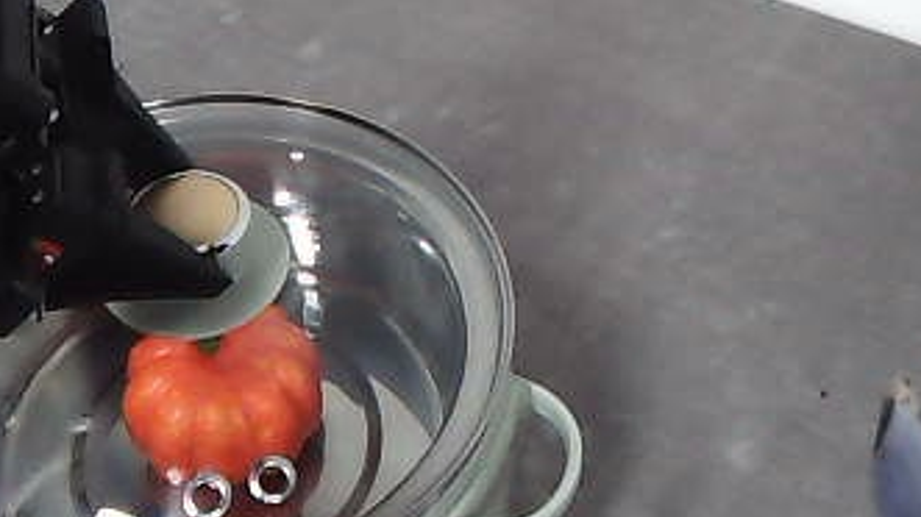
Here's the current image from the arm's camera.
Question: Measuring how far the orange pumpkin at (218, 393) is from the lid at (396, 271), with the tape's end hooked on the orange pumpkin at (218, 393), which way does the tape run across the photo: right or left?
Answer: right

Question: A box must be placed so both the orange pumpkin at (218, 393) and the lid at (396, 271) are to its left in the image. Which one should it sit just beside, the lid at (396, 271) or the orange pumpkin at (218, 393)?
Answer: the lid

